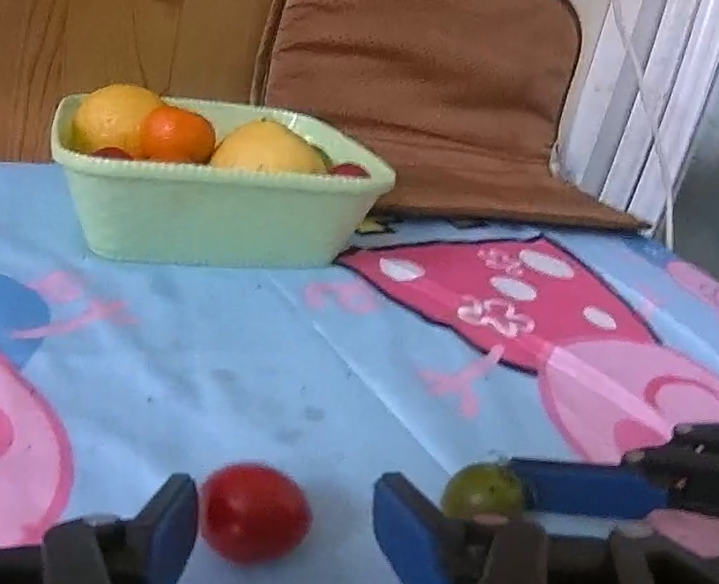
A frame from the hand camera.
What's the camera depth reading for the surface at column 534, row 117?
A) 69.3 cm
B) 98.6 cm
A) 69.3 cm
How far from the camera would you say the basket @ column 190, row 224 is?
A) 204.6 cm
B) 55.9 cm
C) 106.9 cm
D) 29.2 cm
D) 29.2 cm
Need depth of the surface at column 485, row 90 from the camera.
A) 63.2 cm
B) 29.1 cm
A) 63.2 cm
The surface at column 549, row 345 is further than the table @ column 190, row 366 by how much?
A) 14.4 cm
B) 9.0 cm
B) 9.0 cm
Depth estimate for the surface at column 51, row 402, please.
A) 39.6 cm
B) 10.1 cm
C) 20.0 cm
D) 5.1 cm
C) 20.0 cm
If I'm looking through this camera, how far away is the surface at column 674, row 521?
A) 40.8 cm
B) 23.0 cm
B) 23.0 cm
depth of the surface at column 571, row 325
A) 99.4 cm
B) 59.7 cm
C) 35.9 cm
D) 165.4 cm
C) 35.9 cm
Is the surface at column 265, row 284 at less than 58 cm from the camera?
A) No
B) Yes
B) Yes
